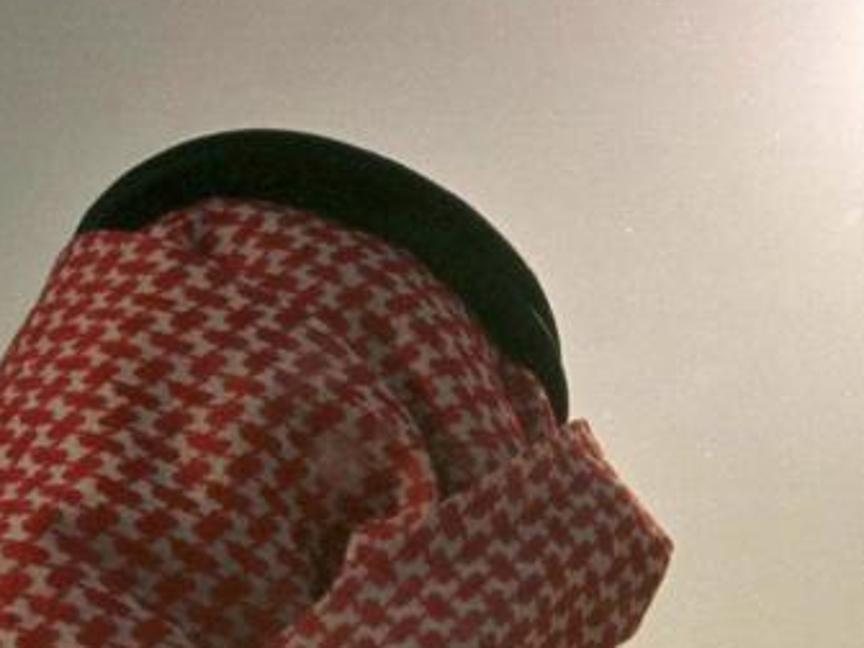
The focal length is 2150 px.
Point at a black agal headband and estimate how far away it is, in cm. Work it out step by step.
Position in the image: (353, 207)
Edge pixels: (168, 150), (549, 309)
Size in pixels = sqrt((549 - 168)^2 + (309 - 150)^2) = 413 px
Real size: about 16.9 cm
Depth = focal length * real size / size in pixels = 2150 * 16.9 / 413 = 88.0 cm
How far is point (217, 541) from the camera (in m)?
0.763
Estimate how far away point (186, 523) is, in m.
0.763
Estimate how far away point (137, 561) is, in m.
0.756
